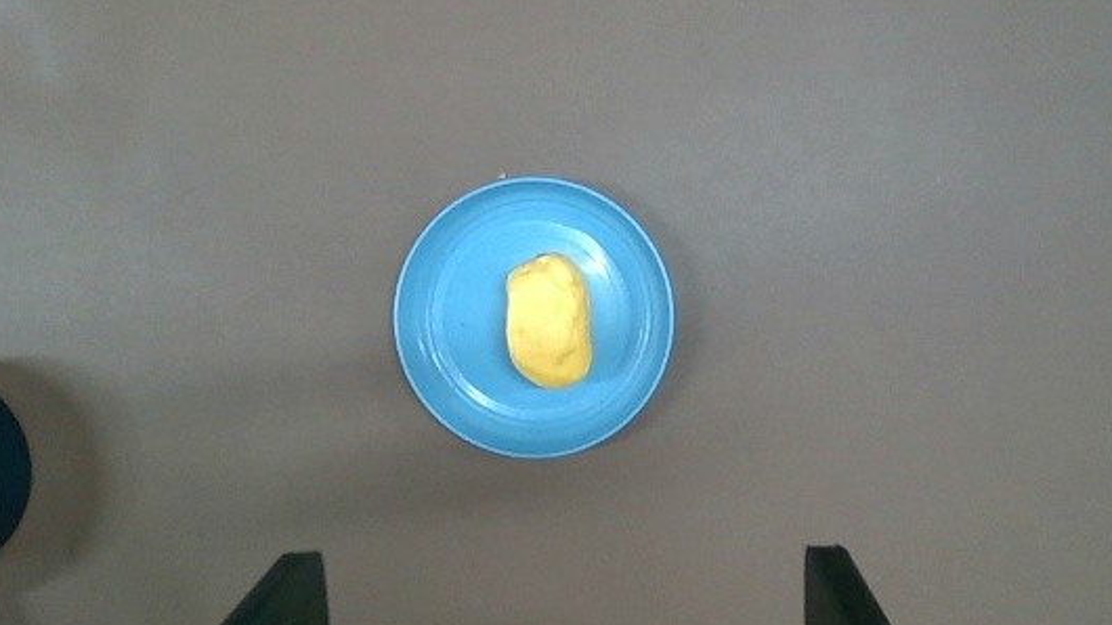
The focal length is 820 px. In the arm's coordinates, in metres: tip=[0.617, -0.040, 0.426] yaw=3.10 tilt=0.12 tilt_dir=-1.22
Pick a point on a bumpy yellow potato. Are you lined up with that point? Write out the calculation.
Bumpy yellow potato: at (546, 290)
Going straight down, the gripper lands at: (627, 348)
Gap right in the picture ≈ -0.052 m
Gap up in the picture ≈ 0.044 m
Picture right, in the arm's axes = (cos(yaw), sin(yaw)) = (cos(3.10), sin(3.10)) = (-0.999, 0.042)
Picture up, in the arm's axes = (-sin(yaw), cos(yaw)) = (-0.042, -0.999)
Move = gap right × picture right + gap up × picture up = -0.052 × (-0.999, 0.042) + 0.044 × (-0.042, -0.999) = (0.050, -0.046) m
New position = tip + move = (0.617, -0.040) + (0.050, -0.046) = (0.667, -0.086) m
Length of the move = √(0.050² + (-0.046)²) = 0.068 m
Lined up (within 0.02 m)? 0.068 ≥ 0.02, so no
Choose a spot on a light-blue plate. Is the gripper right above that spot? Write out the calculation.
Light-blue plate: at (450, 315)
Going straight down, the gripper lands at: (627, 348)
Gap right in the picture ≈ -0.128 m
Gap up in the picture ≈ 0.026 m
Picture right, in the arm's axes = (cos(yaw), sin(yaw)) = (cos(3.10), sin(3.10)) = (-0.999, 0.042)
Picture up, in the arm's axes = (-sin(yaw), cos(yaw)) = (-0.042, -0.999)
Move = gap right × picture right + gap up × picture up = -0.128 × (-0.999, 0.042) + 0.026 × (-0.042, -0.999) = (0.127, -0.031) m
New position = tip + move = (0.617, -0.040) + (0.127, -0.031) = (0.744, -0.071) m
Length of the move = √(0.127² + (-0.031)²) = 0.131 m
Lined up (within 0.02 m)? 0.131 ≥ 0.02, so no
